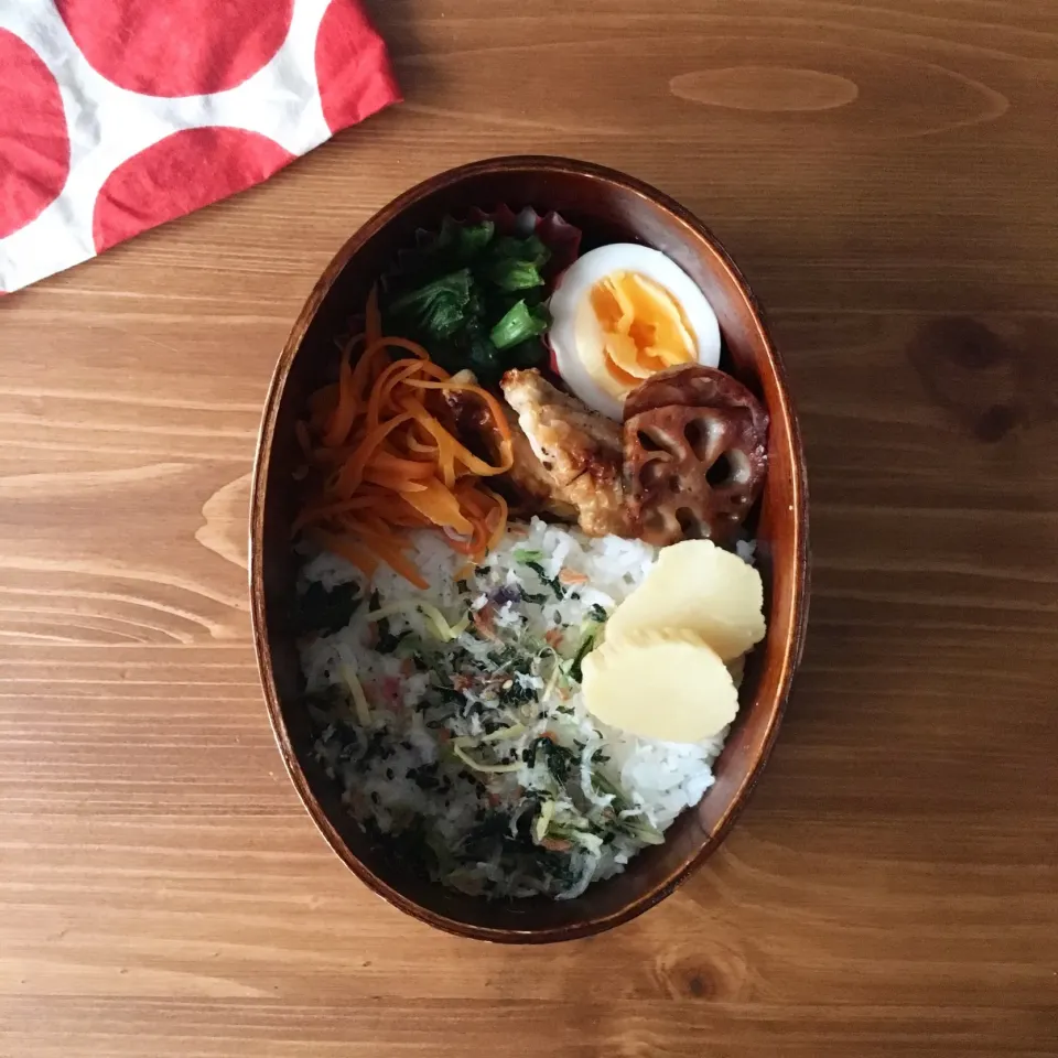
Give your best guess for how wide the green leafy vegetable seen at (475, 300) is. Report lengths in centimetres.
3.9 centimetres.
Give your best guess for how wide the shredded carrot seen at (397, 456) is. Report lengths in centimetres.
5.1 centimetres.
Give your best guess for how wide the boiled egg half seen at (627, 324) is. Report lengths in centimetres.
4.1 centimetres.
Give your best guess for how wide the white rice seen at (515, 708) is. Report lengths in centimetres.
10.8 centimetres.
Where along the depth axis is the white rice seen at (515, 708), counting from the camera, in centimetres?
39.7 centimetres.
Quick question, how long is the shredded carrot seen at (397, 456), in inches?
2.9 inches.
